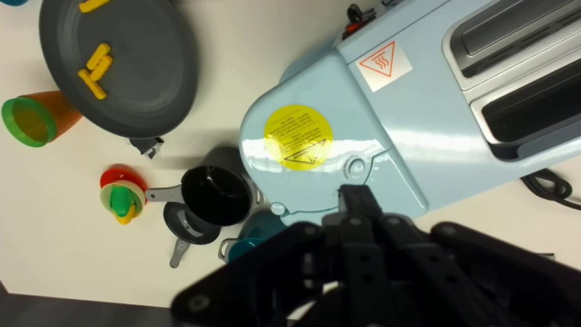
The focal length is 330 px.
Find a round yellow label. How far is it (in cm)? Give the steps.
Location: (297, 128)
Endpoints: (264, 137), (332, 137)
Size in the image = 332 - 264 = 68 px
Actual size ≈ 6.3 cm
Depth = focal length * actual size / size in the image = 330 * 6.3 / 68 = 30.6 cm
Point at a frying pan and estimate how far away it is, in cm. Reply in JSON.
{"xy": [148, 83], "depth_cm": 53.1}
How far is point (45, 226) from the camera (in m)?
0.752
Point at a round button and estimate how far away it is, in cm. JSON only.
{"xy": [357, 164], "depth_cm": 30.4}
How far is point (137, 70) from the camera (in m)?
0.525
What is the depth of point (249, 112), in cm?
30.6
